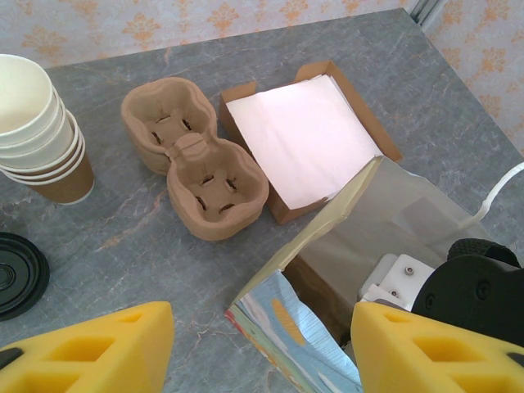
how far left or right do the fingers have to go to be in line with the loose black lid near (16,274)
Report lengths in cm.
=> left 26.7 cm
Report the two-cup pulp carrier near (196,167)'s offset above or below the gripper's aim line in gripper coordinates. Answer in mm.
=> down 65 mm
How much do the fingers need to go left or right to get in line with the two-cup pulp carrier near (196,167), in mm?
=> left 81 mm
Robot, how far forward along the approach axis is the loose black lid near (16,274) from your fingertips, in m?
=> 0.203 m
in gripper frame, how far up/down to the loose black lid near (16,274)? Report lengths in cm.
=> down 15.5 cm
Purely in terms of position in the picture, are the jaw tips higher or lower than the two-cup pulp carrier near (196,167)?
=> lower
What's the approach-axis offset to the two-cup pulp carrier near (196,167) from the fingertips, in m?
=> 0.297 m
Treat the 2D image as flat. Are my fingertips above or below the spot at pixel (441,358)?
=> above
